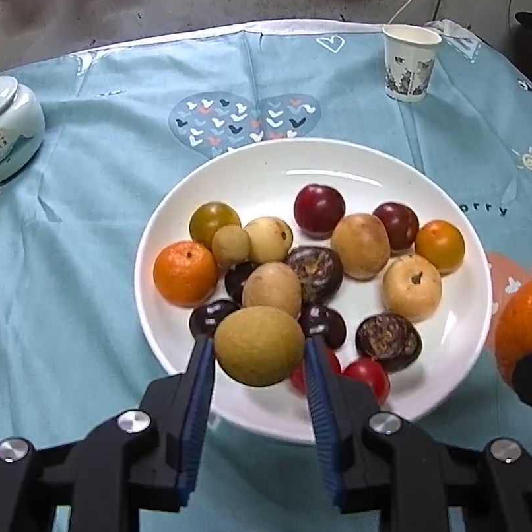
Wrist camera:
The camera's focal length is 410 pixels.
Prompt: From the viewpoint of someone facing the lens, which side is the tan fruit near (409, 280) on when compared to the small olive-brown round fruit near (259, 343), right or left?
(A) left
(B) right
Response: A

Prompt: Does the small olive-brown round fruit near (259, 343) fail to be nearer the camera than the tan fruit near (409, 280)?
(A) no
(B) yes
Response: A

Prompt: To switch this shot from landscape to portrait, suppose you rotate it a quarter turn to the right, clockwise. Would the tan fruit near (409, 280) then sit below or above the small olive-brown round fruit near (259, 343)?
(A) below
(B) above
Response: A

